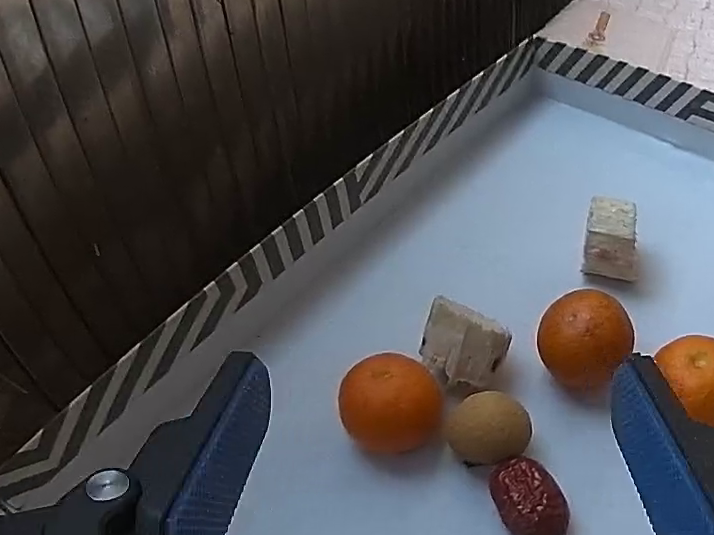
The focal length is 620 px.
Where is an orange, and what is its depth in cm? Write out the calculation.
Pixel: (387, 401)
Endpoints: (337, 403), (442, 403)
Size in the image = 442 - 337 = 105 px
True size ~ 3.2 cm
Depth = focal length * true size / size in the image = 620 * 3.2 / 105 = 18.9 cm
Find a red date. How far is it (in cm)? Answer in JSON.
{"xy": [526, 496], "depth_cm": 15.9}
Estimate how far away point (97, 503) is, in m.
0.07
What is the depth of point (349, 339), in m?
0.22
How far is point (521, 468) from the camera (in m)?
0.17
